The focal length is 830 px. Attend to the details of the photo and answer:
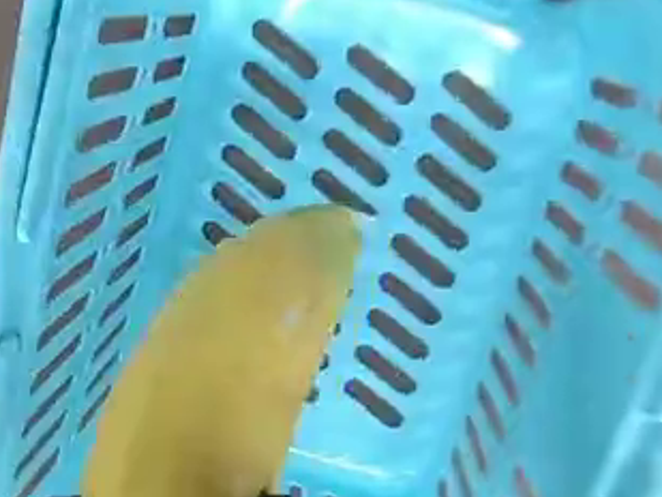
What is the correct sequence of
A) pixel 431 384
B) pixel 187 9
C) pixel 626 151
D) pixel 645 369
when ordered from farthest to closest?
pixel 431 384 → pixel 187 9 → pixel 626 151 → pixel 645 369

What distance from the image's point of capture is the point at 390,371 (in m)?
0.380

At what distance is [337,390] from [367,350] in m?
0.025

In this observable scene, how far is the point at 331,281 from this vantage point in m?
0.169

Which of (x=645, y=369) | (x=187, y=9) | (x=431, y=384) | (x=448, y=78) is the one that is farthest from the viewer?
(x=431, y=384)

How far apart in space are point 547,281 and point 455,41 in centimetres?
10.1

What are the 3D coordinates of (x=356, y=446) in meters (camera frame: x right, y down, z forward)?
(0.011, 0.092, 0.393)

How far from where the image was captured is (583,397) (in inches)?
10.63

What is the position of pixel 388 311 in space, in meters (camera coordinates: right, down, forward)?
(0.024, 0.028, 0.372)

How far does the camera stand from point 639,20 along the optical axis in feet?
0.836

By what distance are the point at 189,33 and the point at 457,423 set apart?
201 mm

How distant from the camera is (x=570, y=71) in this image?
33.3 cm

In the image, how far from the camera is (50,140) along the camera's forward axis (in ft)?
0.707

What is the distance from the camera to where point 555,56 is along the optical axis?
1.094 feet

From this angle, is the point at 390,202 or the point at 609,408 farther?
the point at 390,202

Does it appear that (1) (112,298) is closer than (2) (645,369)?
No

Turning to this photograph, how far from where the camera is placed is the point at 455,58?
13.38 inches

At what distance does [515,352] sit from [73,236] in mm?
176

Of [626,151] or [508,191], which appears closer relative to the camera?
[626,151]

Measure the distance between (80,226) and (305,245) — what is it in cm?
11.9

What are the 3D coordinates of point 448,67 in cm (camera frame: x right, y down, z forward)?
(4.6, -7.3, 34.1)

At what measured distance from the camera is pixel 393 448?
1.281 feet

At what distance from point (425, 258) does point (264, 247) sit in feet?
0.673
